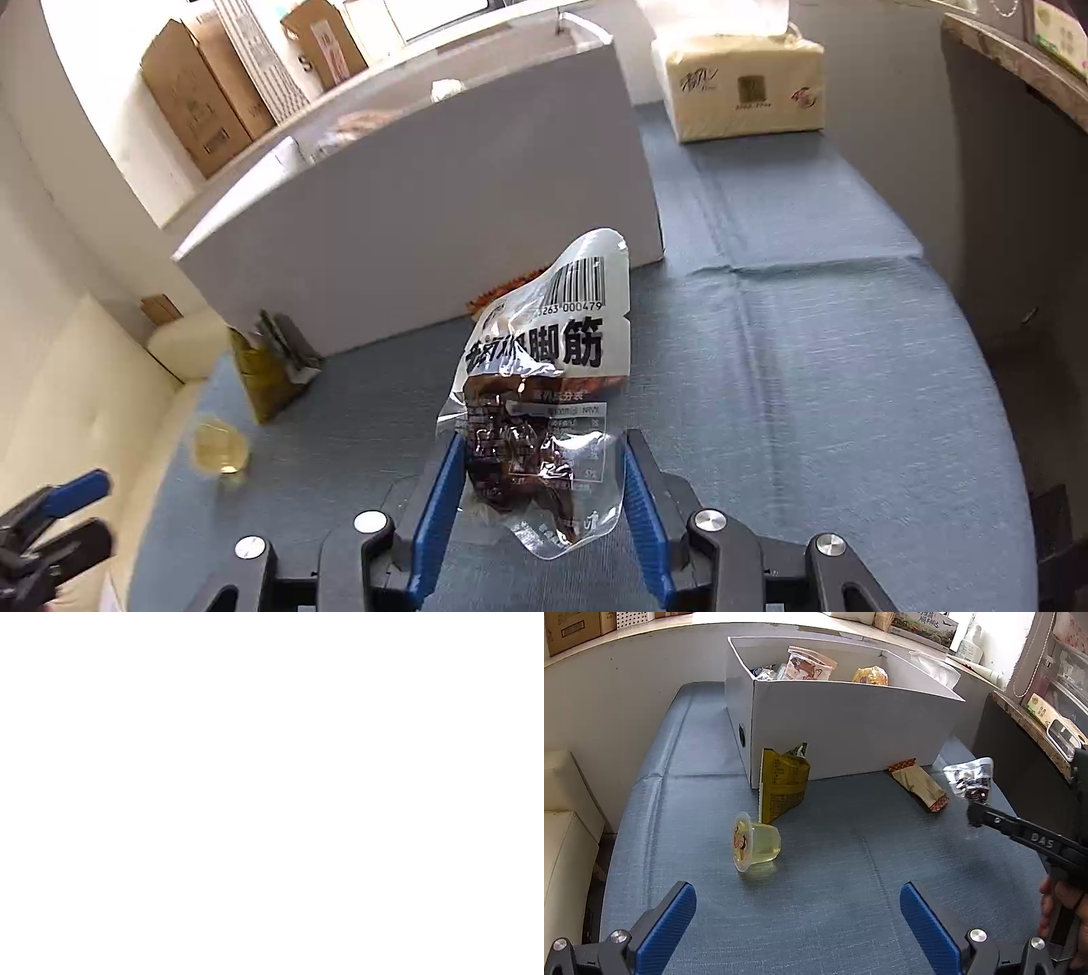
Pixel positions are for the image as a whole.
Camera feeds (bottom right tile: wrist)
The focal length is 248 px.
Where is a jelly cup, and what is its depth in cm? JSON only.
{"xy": [756, 842], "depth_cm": 18.6}
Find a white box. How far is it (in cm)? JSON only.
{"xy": [845, 726], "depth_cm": 23.2}
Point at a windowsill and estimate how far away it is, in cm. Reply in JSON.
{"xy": [732, 619], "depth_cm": 38.6}
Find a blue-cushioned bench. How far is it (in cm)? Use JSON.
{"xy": [805, 915], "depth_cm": 18.3}
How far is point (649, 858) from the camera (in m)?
0.190
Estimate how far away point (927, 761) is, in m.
0.340
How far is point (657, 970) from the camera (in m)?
0.064
